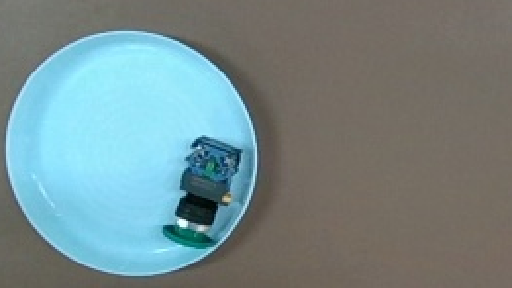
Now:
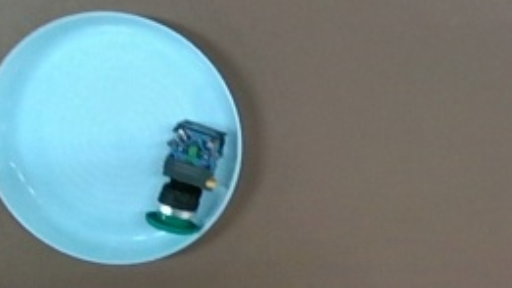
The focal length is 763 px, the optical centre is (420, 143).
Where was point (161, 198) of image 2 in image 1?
[178, 212]
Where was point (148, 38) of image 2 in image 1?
[169, 57]
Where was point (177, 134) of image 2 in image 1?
[195, 149]
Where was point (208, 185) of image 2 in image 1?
[224, 199]
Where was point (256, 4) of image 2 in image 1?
[273, 26]
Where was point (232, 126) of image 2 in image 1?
[248, 143]
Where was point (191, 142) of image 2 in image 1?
[208, 157]
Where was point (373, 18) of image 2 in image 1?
[387, 40]
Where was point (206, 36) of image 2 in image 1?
[226, 55]
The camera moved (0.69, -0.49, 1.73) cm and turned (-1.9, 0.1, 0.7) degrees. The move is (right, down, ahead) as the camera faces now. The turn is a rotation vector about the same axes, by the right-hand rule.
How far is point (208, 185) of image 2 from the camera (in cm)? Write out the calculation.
In image 1: (224, 199)
Lens distortion: small
Corrected for the turn = (224, 199) rotated by (1.9, -0.1, -0.7) degrees = (224, 176)
Parallax in x = 224 - 208 = 16 px
Pixels from centre = 224 - 420 = -196 px
Depth = (focal length × move right - pixels from centre × move ahead) / parallax = (763 × 0.69 - (-196) × 1.73) / 16 = (526.47 - (-339.08)) / 16 = 865.55 / 16 = 54.1 cm
